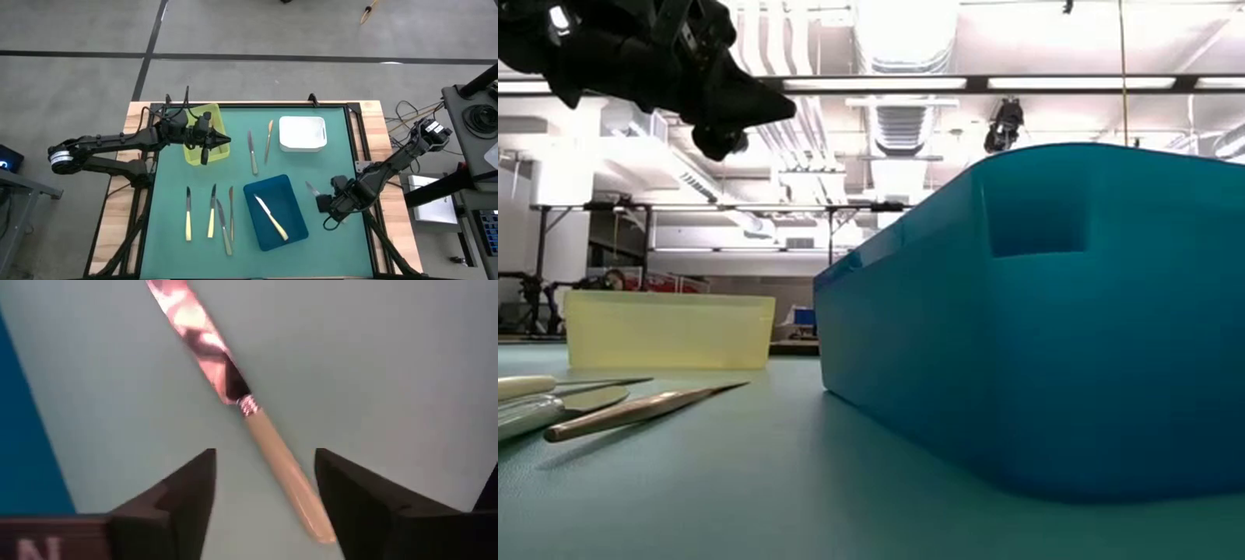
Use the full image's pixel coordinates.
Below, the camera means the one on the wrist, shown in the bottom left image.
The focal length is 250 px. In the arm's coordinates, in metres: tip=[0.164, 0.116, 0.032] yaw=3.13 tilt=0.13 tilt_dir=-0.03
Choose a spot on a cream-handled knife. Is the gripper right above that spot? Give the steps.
Cream-handled knife: at (242, 408)
Where the gripper would land: (275, 422)
Error right in the picture ~ -0.019 m
Error up in the picture ~ 0.009 m
Picture right, in the arm's axes = (cos(yaw), sin(yaw)) = (cos(3.13), sin(3.13)) = (-1.000, 0.012)
Picture up, in the arm's axes = (-sin(yaw), cos(yaw)) = (-0.012, -1.000)
Move = error right * picture right + error up * picture up = -0.019 * (-1.000, 0.012) + 0.009 * (-0.012, -1.000) = (0.019, -0.009) m
Goal = tip + move = (0.164, 0.116) + (0.019, -0.009) = (0.183, 0.107) m
Length of the move = sqrt(0.019**2 + (-0.009)**2) = 0.021 m
Lined up (within 0.02 m)? 0.021 >= 0.02, so no
